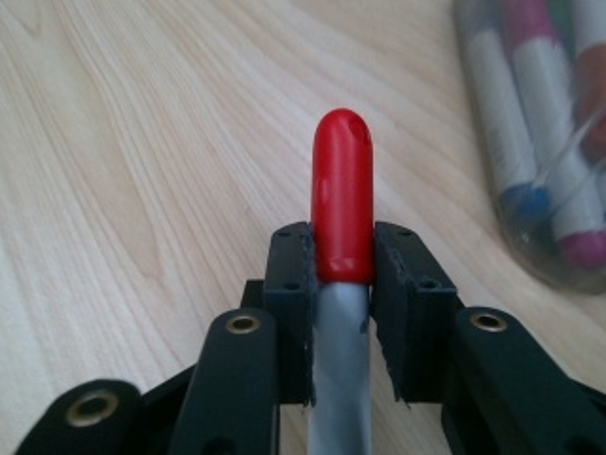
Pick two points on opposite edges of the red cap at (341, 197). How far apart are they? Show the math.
Real size: about 1.5 cm
Opposite edges: (313, 197), (372, 197)
Apparent size = 372 - 313 = 59 px
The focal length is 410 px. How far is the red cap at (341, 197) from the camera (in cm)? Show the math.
Depth = focal length * real size / apparent size = 410 * 1.5 / 59 = 10.4 cm
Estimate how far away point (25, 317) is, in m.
0.128
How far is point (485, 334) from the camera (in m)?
0.066
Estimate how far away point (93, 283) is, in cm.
13.4
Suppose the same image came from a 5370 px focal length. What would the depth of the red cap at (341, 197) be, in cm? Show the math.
Depth = focal length * real size / apparent size = 5370 * 1.5 / 59 = 136.5 cm
